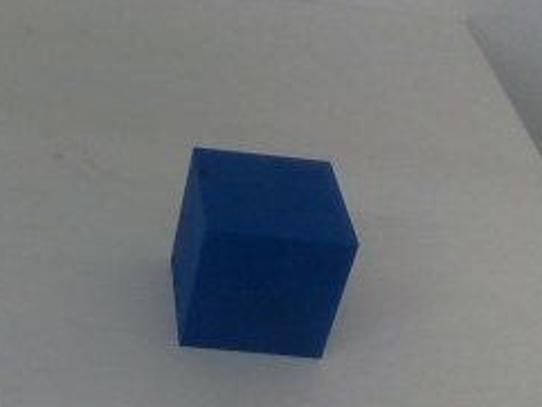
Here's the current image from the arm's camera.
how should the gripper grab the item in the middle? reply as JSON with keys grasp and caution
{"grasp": "close the jaws on two opposite flat side faces", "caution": "line the jaws up with the faces so it doesn't twist or slip off an edge"}
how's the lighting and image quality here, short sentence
It's dim and a bit soft and grainy, but still readable.
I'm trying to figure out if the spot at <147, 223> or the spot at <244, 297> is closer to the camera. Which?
The spot at <244, 297>
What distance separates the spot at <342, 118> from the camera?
53.1 centimeters
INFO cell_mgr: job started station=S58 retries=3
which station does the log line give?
Station S58
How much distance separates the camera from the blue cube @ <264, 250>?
33.6 centimeters
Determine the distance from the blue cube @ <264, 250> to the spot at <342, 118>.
20.8 centimeters
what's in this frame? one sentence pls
A solid blue cube sits alone on a plain white surface.
